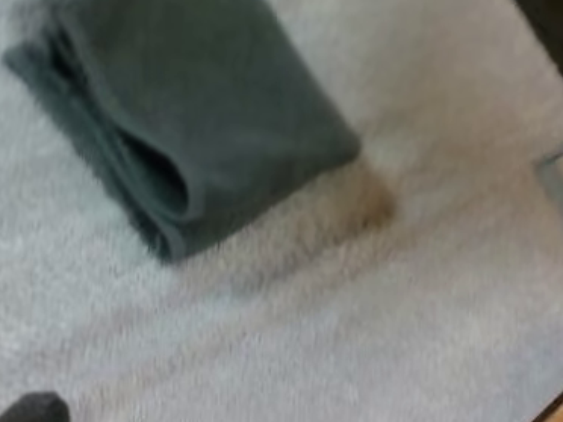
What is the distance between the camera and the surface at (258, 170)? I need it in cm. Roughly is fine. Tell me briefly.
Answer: The camera sees the surface at (258, 170) at a depth of 45 centimetres.
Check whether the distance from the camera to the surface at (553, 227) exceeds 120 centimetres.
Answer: No.
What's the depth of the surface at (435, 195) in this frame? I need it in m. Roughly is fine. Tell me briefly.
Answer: In camera coordinates, the surface at (435, 195) has a depth of 0.55 metres.
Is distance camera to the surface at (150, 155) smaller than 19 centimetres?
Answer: No.
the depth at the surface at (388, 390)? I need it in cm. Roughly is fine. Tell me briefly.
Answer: The surface at (388, 390) lies at roughly 47 centimetres from the camera.
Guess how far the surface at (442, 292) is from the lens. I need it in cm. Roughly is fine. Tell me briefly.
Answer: The camera is separated from the surface at (442, 292) by 52 centimetres.
